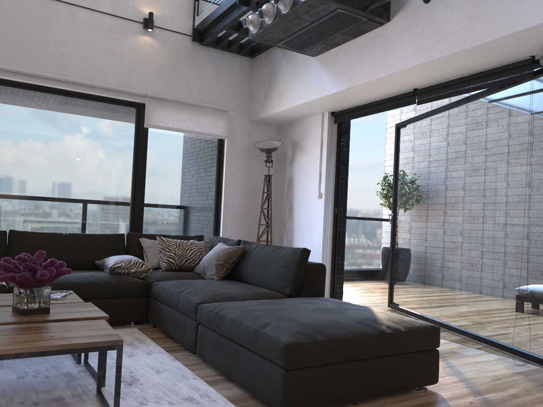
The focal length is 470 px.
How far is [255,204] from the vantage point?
561cm

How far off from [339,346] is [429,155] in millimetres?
3001

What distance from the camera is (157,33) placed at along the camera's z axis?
16.4 feet

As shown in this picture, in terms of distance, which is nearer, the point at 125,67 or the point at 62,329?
the point at 62,329

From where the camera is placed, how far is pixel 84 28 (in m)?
4.61

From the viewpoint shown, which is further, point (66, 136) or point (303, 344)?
point (66, 136)

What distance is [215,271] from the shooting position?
12.6 feet

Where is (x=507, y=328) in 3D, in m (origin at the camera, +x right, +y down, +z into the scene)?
(1.76, 0.88, 3.51)

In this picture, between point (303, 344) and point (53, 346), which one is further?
point (303, 344)

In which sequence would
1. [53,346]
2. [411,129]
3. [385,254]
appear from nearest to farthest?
[53,346] → [411,129] → [385,254]

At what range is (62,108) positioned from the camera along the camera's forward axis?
15.0 ft

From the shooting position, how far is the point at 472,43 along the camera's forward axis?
302 centimetres

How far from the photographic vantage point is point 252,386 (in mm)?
2241

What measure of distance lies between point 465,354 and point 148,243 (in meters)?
2.79

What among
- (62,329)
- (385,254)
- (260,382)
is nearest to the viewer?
(62,329)

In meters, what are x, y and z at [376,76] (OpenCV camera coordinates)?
(0.84, -1.07, 3.76)

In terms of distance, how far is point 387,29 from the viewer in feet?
12.1

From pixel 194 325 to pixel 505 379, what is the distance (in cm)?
187

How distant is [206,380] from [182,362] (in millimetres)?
347

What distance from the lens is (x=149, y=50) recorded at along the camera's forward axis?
16.2 ft

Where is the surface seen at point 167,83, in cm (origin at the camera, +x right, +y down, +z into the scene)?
(-112, -137, 504)

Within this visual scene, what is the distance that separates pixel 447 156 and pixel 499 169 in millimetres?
694

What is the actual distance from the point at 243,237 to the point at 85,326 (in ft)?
11.5
